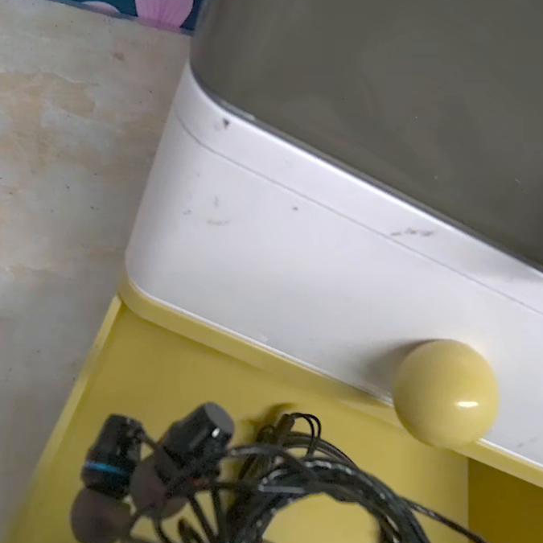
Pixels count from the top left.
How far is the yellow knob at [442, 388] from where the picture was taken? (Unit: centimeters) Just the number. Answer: 15
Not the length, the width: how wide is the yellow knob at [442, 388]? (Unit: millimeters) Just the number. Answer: 27
